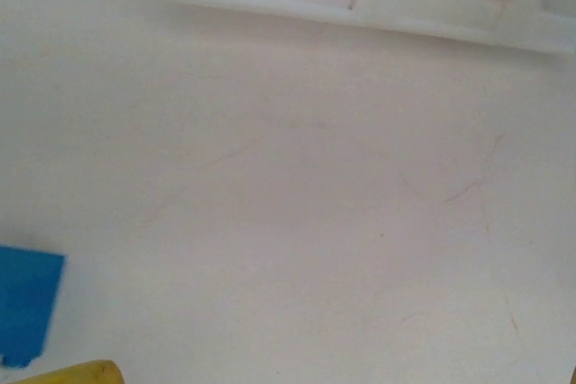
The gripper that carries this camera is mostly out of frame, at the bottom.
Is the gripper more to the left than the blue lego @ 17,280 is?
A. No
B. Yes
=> A. No
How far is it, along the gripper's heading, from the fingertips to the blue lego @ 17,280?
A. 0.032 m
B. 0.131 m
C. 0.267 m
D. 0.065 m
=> D. 0.065 m
